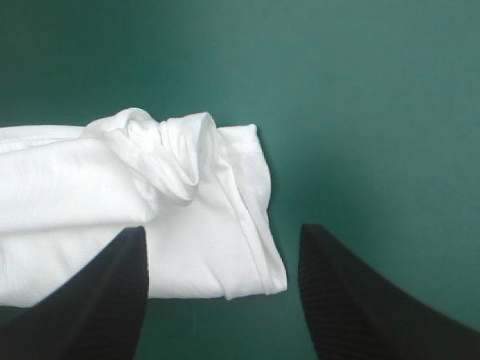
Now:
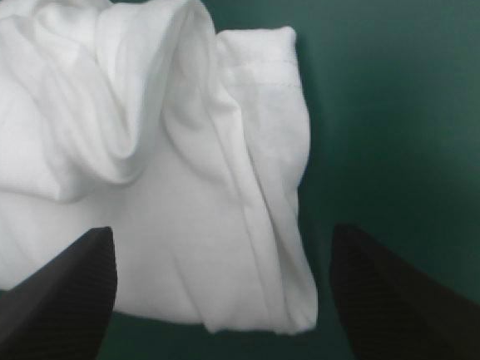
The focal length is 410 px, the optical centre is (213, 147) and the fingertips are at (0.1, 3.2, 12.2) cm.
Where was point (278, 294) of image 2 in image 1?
[265, 268]
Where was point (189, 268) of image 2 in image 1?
[211, 261]
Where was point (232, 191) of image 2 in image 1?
[232, 213]
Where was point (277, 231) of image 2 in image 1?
[259, 233]
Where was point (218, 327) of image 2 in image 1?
[232, 294]
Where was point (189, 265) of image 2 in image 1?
[211, 259]
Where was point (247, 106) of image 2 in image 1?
[235, 165]
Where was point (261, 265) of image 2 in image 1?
[253, 251]
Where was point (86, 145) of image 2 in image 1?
[170, 184]
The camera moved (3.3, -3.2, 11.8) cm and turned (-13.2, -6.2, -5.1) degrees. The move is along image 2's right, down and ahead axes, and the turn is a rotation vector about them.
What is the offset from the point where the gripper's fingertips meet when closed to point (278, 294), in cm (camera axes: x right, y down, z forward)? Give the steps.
Same point in image 1: (265, 268)
Lens distortion: small
Without the rotation = (265, 268) rotated by (13.2, 6.2, 5.1) degrees = (301, 177)
Parallax in y = 177 - 294 = -117 px
Pixels from centre = 177 - 147 = 30 px
Depth = (focal length * move down - pixels from centre * move ahead) / parallax = (410 * (-3.2) - 30 * 11.8) / (-117) = (-1312 - 354) / (-117) = -1666 / (-117) = 14.2 cm
Right of the camera = (x - centre x) * depth / focal length = (278 - 213) * 14.2 / 410 = 2.3 cm
Down from the camera = (y - centre y) * depth / focal length = (294 - 147) * 14.2 / 410 = 5.1 cm
Offset = (right, down, depth) - fingertips = (2.3, 5.1, 14.2) - (0.1, 3.2, 12.2) = (2.2, 1.9, 2.0) cm
Between the fingers? no
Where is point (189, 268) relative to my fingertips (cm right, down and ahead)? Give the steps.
Same point in image 1: (211, 261)
Lens distortion: small
Without the rotation = (211, 261) rotated by (13.2, 6.2, 5.1) degrees = (249, 165)
Parallax in y = 165 - 268 = -103 px
Pixels from centre = 165 - 147 = 18 px
Depth = (focal length * move down - pixels from centre * move ahead) / parallax = (410 * (-3.2) - 18 * 11.8) / (-103) = (-1312 - 212.4) / (-103) = -1524.4 / (-103) = 14.8 cm
Right of the camera = (x - centre x) * depth / focal length = (189 - 213) * 14.8 / 410 = -0.9 cm
Down from the camera = (y - centre y) * depth / focal length = (268 - 147) * 14.8 / 410 = 4.4 cm
Offset = (right, down, depth) - fingertips = (-0.9, 4.4, 14.8) - (0.1, 3.2, 12.2) = (-1.0, 1.2, 2.6) cm
Between the fingers? no
